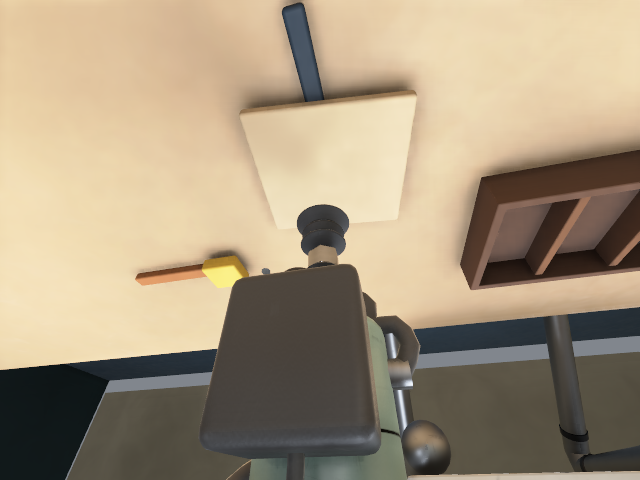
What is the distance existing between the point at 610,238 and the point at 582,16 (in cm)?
17.4

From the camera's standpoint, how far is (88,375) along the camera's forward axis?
9.733 feet

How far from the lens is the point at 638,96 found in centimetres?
15.1

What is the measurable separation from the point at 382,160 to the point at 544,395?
3471mm

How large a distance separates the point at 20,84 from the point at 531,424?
3.505 meters

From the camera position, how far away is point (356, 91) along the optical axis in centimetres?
14.8

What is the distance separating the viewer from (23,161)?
177mm

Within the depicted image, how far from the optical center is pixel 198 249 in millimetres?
243

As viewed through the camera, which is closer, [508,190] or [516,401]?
[508,190]

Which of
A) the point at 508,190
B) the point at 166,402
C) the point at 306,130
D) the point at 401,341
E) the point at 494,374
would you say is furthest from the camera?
the point at 166,402

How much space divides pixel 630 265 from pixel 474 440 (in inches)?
120.81

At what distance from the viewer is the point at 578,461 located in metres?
0.702

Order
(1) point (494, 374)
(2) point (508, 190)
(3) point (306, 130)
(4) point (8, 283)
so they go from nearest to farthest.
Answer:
(3) point (306, 130), (2) point (508, 190), (4) point (8, 283), (1) point (494, 374)

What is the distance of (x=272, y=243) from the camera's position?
0.238m

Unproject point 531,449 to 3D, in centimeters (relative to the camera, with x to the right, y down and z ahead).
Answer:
(176.6, 175.0, 237.9)

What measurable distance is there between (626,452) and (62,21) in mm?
968

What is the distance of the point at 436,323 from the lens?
0.354 metres

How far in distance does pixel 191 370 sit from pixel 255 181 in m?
3.339

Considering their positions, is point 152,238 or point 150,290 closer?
point 152,238

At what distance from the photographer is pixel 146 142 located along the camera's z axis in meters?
0.169

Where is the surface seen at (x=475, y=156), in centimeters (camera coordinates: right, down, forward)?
(9.7, -5.2, 17.8)

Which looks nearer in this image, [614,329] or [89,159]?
[89,159]

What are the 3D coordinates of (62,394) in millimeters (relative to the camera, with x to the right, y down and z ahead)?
(-2444, 1466, 2704)
